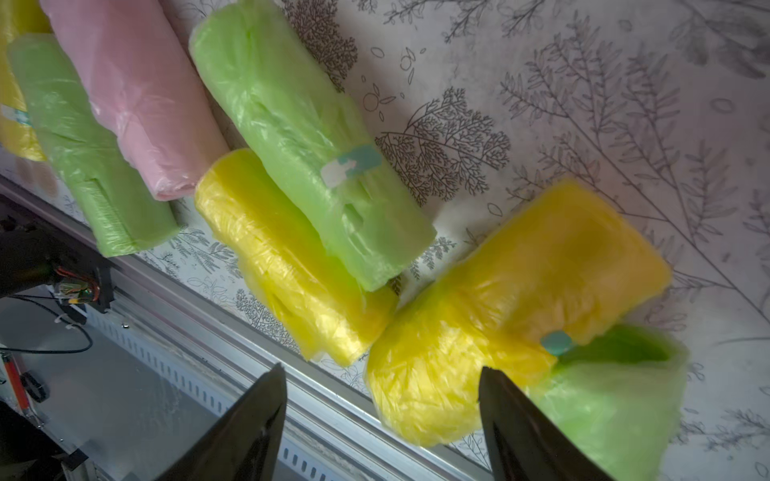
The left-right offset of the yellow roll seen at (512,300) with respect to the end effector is 5.5 centimetres right.
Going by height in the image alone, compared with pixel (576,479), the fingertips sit higher.
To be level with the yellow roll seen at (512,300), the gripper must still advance 2.7 centimetres.
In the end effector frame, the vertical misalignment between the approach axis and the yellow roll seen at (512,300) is 1.5 centimetres up.
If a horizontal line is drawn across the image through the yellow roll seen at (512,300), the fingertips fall below it.
